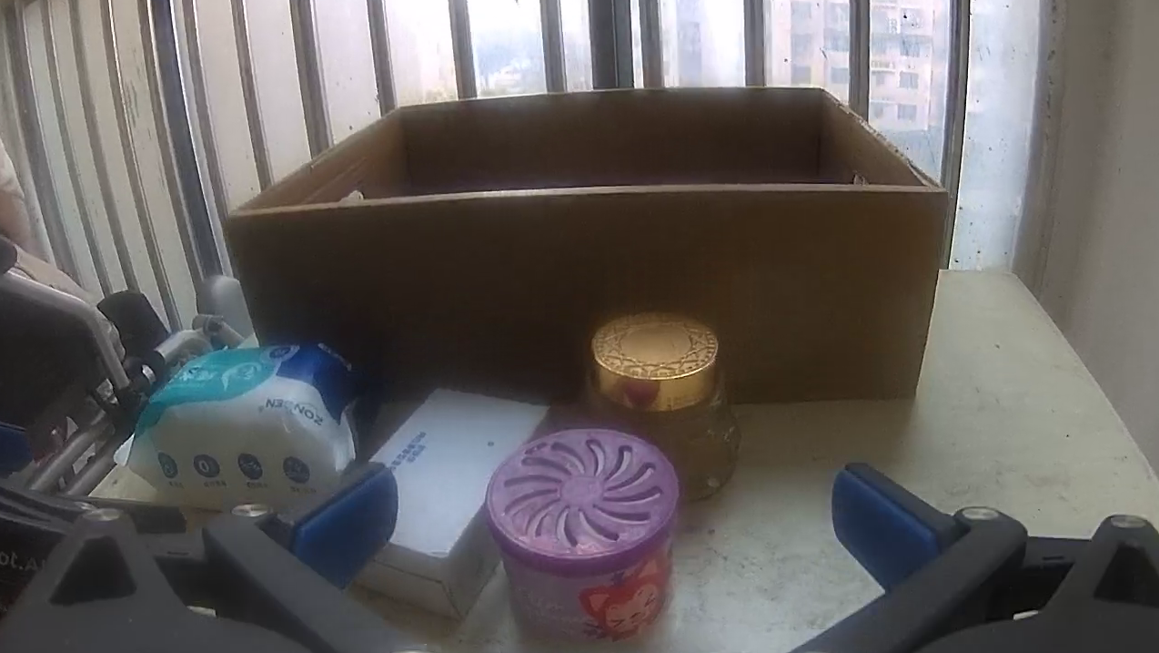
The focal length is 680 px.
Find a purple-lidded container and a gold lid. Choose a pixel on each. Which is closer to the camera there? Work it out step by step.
Purple-lidded container: at (583, 505), depth ≈ 23.8 cm
Gold lid: at (654, 361), depth ≈ 29.1 cm
Compare the depths: 23.8 < 29.1
Closer to the camera: purple-lidded container
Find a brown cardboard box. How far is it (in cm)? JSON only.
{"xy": [760, 213], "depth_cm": 32.3}
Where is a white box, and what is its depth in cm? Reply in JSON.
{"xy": [437, 562], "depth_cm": 23.5}
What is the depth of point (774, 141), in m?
0.589
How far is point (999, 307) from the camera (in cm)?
45.3
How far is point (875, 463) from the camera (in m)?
0.322
